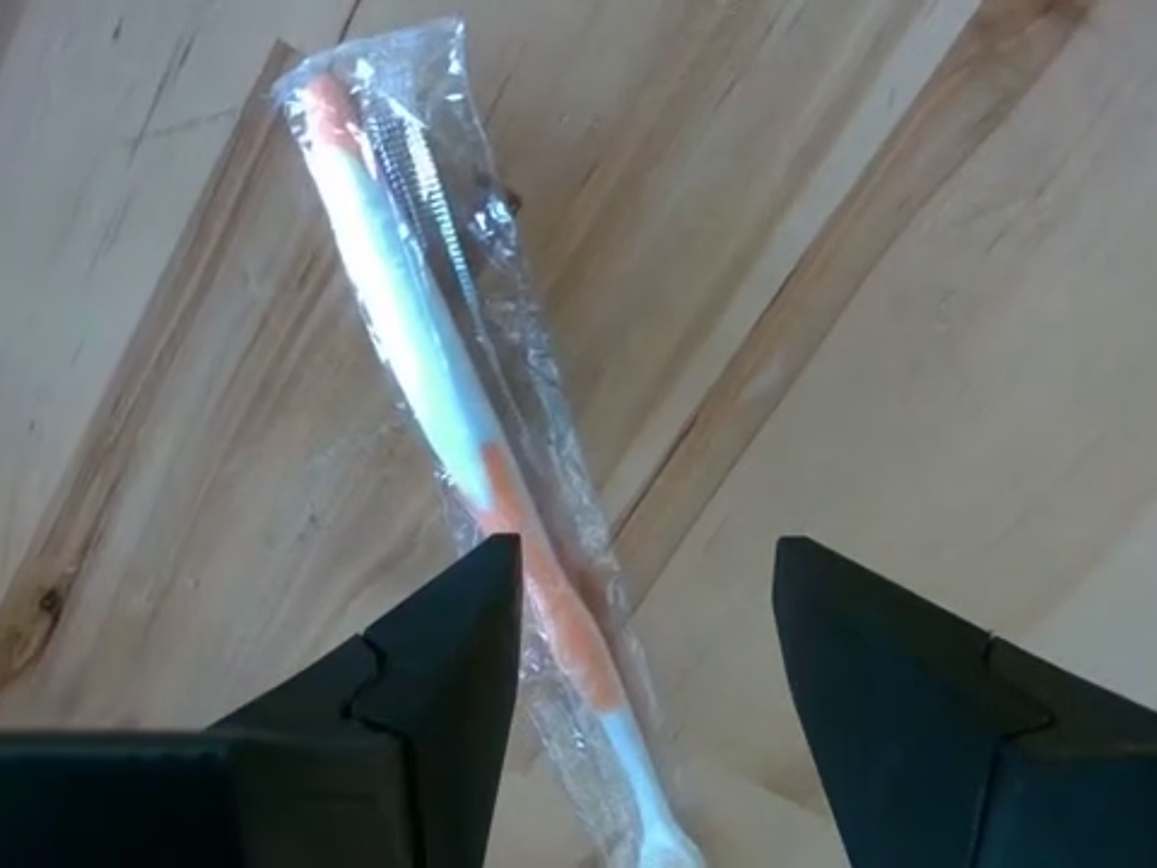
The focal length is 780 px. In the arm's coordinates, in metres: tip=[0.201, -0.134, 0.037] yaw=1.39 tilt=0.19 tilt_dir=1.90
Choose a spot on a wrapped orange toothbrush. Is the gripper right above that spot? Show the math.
Wrapped orange toothbrush: at (435, 362)
Going straight down, the gripper lands at: (597, 500)
Error right in the image ≈ -0.027 m
Error up in the image ≈ 0.028 m
Image right, in the arm's axes = (cos(yaw), sin(yaw)) = (cos(1.39), sin(1.39)) = (0.180, 0.984)
Image up, in the arm's axes = (-sin(yaw), cos(yaw)) = (-0.984, 0.180)
Move = error right · image right + error up · image up = -0.027 · (0.180, 0.984) + 0.028 · (-0.984, 0.180) = (-0.032, -0.022) m
Target = tip + move = (0.201, -0.134) + (-0.032, -0.022) = (0.169, -0.156) m
Distance to move = √((-0.032)² + (-0.022)²) = 0.039 m
Lined up (within 0.02 m)? 0.039 ≥ 0.02, so no
